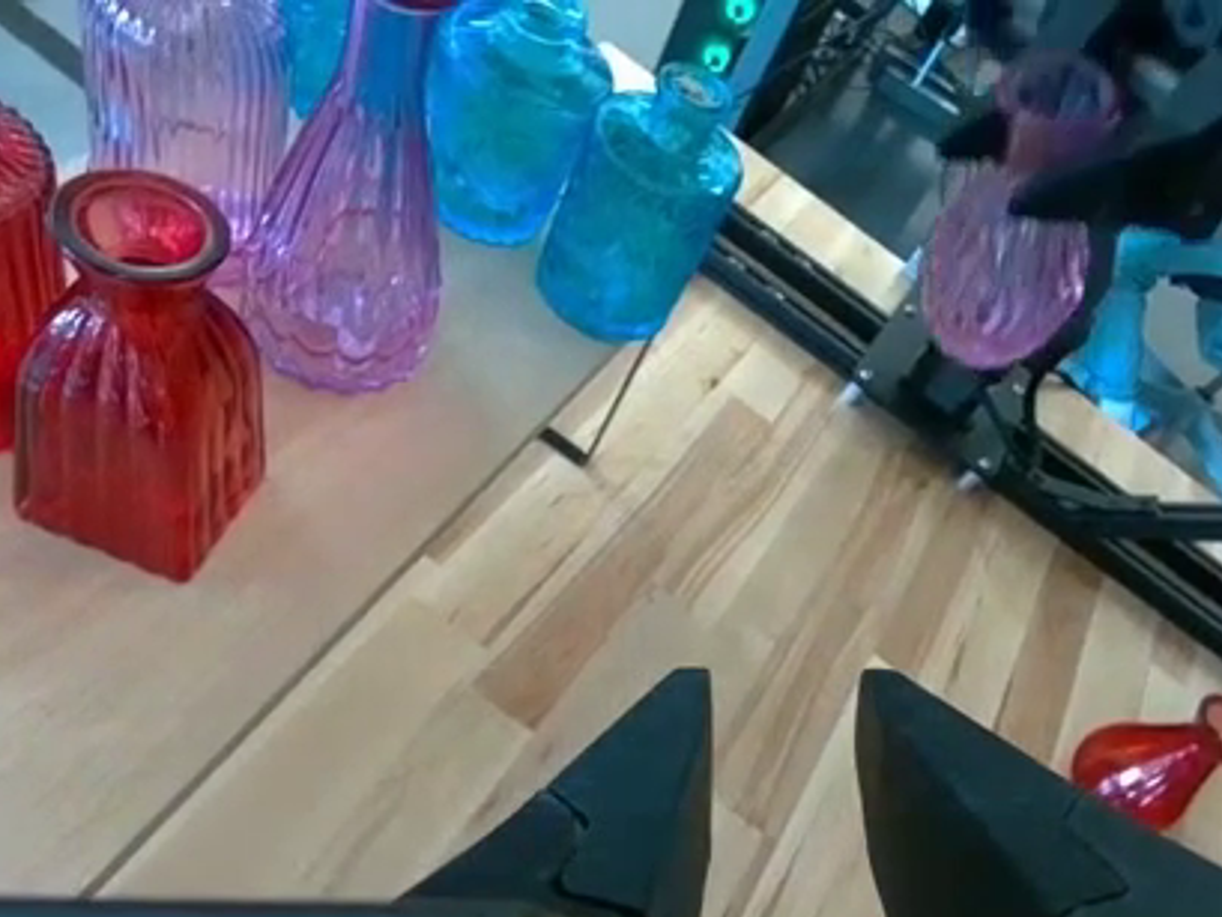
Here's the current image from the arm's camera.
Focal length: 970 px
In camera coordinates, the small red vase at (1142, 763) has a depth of 555 mm.
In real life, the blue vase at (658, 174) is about 115 mm long.
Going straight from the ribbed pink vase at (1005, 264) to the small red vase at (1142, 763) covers 344 mm.
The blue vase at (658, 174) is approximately 59 mm in width.
